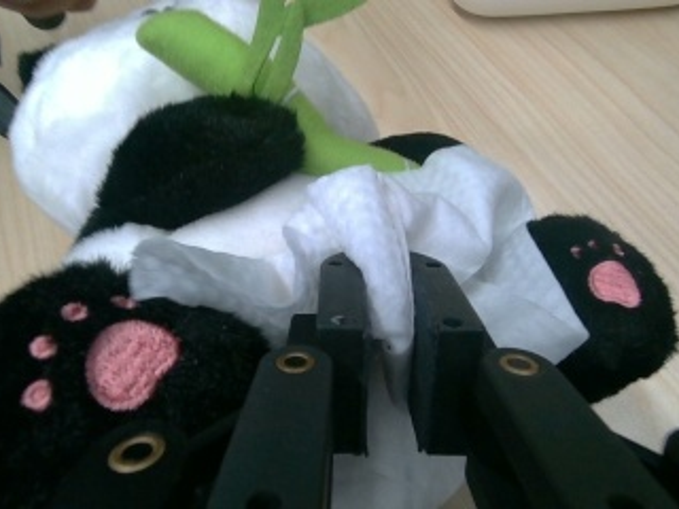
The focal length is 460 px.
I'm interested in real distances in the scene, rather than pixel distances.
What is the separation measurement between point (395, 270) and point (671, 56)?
0.283m

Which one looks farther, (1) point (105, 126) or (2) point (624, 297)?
(1) point (105, 126)

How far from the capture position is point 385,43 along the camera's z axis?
0.994 ft

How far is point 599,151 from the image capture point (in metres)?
0.245

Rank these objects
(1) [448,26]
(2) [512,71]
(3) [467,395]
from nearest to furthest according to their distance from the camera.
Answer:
(3) [467,395]
(2) [512,71]
(1) [448,26]

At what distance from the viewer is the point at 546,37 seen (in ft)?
0.953

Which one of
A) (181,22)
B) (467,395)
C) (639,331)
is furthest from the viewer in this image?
(181,22)

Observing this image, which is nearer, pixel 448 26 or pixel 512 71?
pixel 512 71

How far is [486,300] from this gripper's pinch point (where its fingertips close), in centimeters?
3.2

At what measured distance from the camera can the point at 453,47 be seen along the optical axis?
0.966 feet

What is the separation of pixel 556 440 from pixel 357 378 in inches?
1.25

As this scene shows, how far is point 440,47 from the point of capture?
0.296 meters

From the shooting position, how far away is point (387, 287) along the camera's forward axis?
0.301 ft

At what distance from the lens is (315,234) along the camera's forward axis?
0.374ft

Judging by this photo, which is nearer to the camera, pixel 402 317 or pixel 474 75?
pixel 402 317

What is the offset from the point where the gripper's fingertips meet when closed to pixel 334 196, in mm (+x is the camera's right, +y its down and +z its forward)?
(-9, -21, 1)

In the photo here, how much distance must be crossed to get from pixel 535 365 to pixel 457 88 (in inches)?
9.55

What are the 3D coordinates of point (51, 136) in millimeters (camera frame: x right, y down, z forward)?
(-101, -41, 160)

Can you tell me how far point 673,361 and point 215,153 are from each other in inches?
7.79

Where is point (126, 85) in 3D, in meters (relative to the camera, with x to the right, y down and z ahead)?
(-0.072, -0.057, 0.155)

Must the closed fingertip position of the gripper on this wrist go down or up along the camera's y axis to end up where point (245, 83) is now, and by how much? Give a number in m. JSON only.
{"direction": "up", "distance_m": 0.059}

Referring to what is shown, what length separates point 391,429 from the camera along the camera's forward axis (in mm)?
94

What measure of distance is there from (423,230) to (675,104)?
0.224 m

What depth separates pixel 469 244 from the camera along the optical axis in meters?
0.126

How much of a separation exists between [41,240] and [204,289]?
19.1cm

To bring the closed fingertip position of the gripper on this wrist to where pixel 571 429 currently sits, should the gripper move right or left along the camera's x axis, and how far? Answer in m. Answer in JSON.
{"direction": "right", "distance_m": 0.021}

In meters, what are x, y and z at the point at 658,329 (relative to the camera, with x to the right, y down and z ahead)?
(0.083, 0.020, 0.120)
